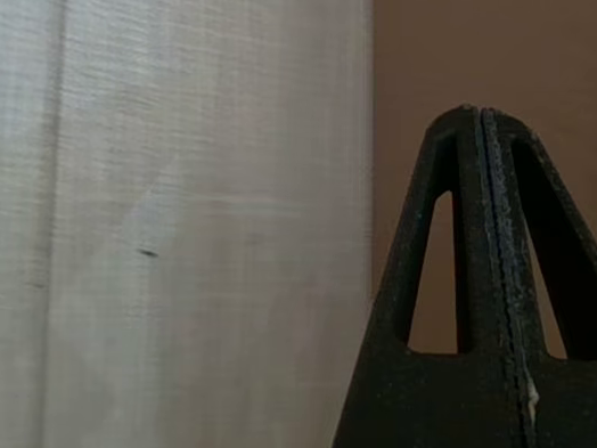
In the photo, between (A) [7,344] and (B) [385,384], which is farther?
(A) [7,344]

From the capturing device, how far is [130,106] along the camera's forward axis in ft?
0.557

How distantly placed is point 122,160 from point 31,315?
3.7 centimetres

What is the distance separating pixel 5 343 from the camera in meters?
0.163

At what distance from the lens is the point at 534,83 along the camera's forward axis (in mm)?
157

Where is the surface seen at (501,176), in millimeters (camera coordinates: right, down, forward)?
(28, -7, 100)

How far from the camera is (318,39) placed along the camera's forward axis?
0.615 ft

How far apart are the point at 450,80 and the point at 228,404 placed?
0.311ft

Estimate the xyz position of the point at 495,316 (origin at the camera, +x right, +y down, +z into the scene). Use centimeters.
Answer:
(2.3, 1.1, 8.3)

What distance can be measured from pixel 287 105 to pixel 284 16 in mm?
22

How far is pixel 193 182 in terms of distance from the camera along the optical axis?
6.96 inches

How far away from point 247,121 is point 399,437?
12.0 centimetres

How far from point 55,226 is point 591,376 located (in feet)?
0.400

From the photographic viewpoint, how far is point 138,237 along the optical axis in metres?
0.173

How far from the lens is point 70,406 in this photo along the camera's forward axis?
169mm

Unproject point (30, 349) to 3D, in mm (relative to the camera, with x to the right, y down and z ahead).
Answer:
(-54, 25, 165)

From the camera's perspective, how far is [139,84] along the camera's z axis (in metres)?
0.170

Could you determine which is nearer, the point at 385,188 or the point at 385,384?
the point at 385,384

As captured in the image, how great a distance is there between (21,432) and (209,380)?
4.0 centimetres

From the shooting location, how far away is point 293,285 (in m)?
0.190
